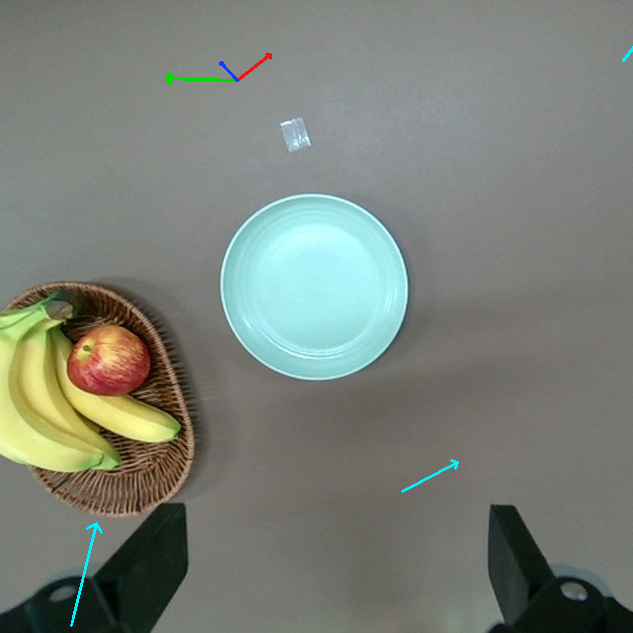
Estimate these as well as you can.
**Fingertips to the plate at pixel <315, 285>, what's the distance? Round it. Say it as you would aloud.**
Forty-one centimetres.

